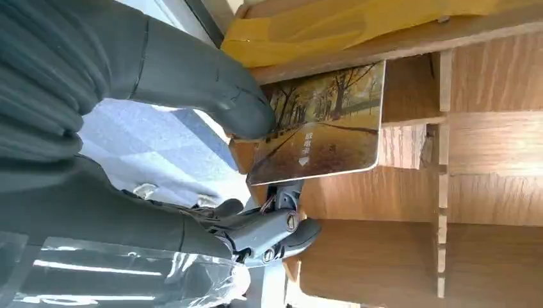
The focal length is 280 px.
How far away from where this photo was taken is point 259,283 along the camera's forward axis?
45.94 inches

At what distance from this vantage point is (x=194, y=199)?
3026mm

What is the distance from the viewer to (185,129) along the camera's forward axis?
1.81 metres
